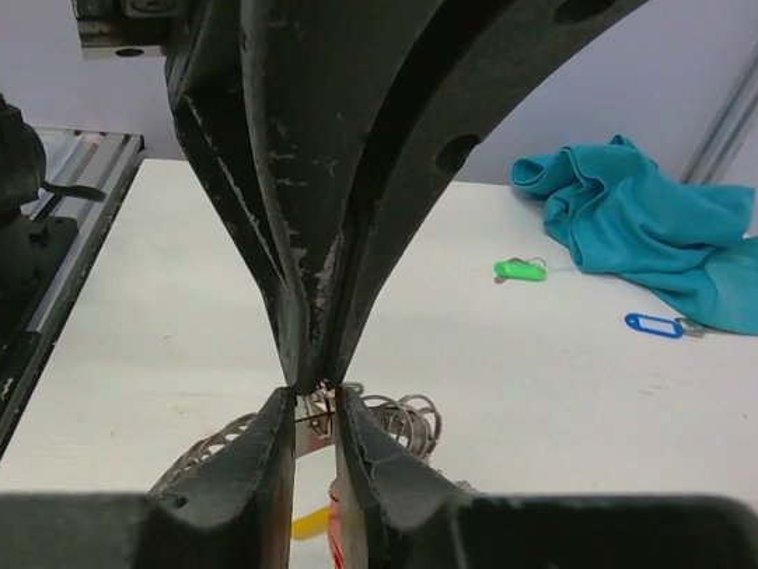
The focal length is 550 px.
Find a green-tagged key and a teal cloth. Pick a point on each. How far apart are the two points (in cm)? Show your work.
Green-tagged key: at (506, 269), depth: about 51.4 cm
Teal cloth: at (636, 224), depth: about 52.2 cm
Gap across the image: about 13.7 cm
Depth gap = 52.2 - 51.4 = 0.8 cm
Straight-line distance = sqrt(gap across the image^2 + depth gap^2) = sqrt(13.7^2 + 0.8^2) = 13.7 cm
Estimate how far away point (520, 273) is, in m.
0.51
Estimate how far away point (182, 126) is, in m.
0.12
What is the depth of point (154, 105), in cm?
64.3
